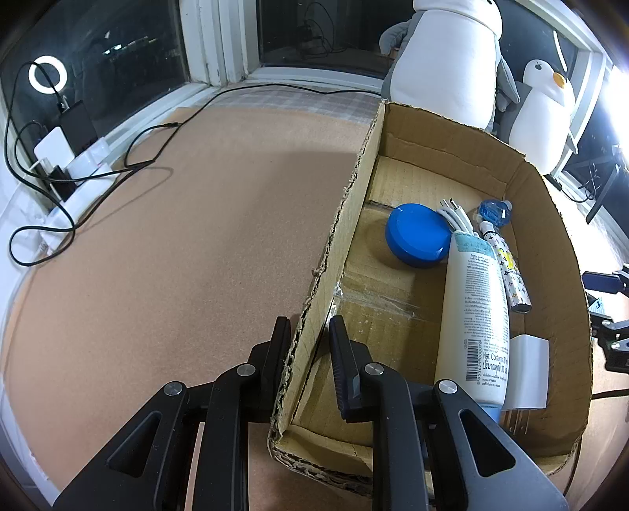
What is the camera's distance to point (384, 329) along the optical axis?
13.2cm

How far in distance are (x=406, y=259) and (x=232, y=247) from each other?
0.121m

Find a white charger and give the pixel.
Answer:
(528, 370)

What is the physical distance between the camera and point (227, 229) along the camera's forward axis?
17.6cm

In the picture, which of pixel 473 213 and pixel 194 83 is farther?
pixel 194 83

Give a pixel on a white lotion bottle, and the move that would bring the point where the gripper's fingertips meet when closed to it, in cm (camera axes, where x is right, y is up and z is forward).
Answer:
(478,306), offset (9.1, 1.1, -2.4)

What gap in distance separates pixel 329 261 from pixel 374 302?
0.199 ft

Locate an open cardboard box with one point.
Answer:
(354,204)

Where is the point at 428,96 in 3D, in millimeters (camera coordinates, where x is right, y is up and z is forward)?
(157, 220, 238)

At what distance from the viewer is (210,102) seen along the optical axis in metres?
0.330

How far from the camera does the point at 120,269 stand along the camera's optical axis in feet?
0.508

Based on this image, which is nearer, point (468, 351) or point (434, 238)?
point (468, 351)

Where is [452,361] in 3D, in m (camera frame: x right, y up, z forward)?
(0.070, -0.049, 0.097)

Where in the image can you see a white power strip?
(78,184)

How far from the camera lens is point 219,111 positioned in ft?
0.995

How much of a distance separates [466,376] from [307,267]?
0.381 feet

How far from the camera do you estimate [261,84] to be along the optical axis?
38.0cm

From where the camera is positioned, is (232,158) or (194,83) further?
(194,83)

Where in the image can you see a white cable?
(456,214)

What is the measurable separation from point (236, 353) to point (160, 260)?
96mm

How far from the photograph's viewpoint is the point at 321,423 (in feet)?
0.343

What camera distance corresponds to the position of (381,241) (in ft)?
0.547

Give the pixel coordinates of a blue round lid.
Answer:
(419, 236)
